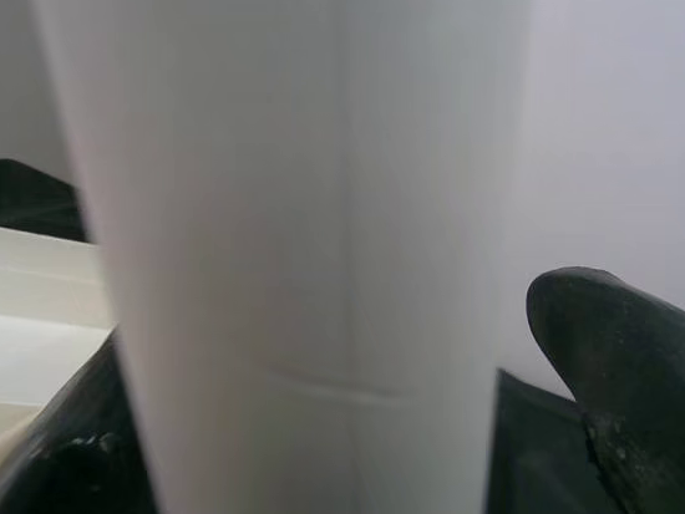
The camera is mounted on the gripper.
In camera coordinates, the spot at pixel <572, 276> has a depth of 4 inches.
The spot at pixel <607, 301> is at a depth of 3 inches.
The range from the camera to the spot at pixel <644, 300> is 3 inches.
From where the picture was taken, the spot at pixel <582, 317> is about 3 inches away.
Taking depth into account, the spot at pixel <121, 406> and the spot at pixel <572, 276> are 3 inches apart.
Of the spot at pixel <121, 406> and the spot at pixel <563, 347>, the more distant from the viewpoint is the spot at pixel <563, 347>.
In camera coordinates, the spot at pixel <630, 332> has a depth of 3 inches.
